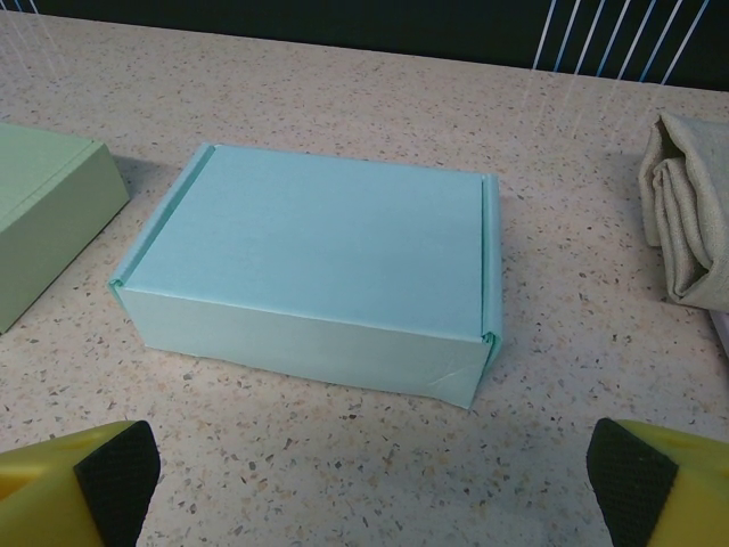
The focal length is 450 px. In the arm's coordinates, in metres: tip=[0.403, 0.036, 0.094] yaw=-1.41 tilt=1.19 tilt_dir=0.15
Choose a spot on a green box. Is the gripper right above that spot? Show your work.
Green box: pixel (40, 217)
Spot straight below the gripper: (364, 537)
Error right in the picture ≈ -0.158 m
Error up in the picture ≈ 0.128 m
Picture right, in the arm's axes = (cos(yaw), sin(yaw)) = (cos(-1.41), sin(-1.41)) = (0.160, -0.987)
Picture up, in the arm's axes = (-sin(yaw), cos(yaw)) = (0.987, 0.160)
Move = error right × picture right + error up × picture up = -0.158 × (0.160, -0.987) + 0.128 × (0.987, 0.160) = (0.101, 0.176) m
Goal = tip + move = (0.403, 0.036) + (0.101, 0.176) = (0.504, 0.212) m
Length of the move = √(0.101² + 0.176²) = 0.203 m
Lined up (within 0.02 m)? 0.203 ≥ 0.02, so no
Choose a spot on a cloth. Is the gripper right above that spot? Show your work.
Cloth: pixel (689, 217)
Spot straight below the gripper: (364, 537)
Error right in the picture ≈ 0.151 m
Error up in the picture ≈ 0.122 m
Picture right, in the arm's axes = (cos(yaw), sin(yaw)) = (cos(-1.41), sin(-1.41)) = (0.160, -0.987)
Picture up, in the arm's axes = (-sin(yaw), cos(yaw)) = (0.987, 0.160)
Move = error right × picture right + error up × picture up = 0.151 × (0.160, -0.987) + 0.122 × (0.987, 0.160) = (0.145, -0.130) m
Goal = tip + move = (0.403, 0.036) + (0.145, -0.130) = (0.548, -0.094) m
Length of the move = √(0.145² + (-0.130)²) = 0.195 m
Lined up (within 0.02 m)? 0.195 ≥ 0.02, so no
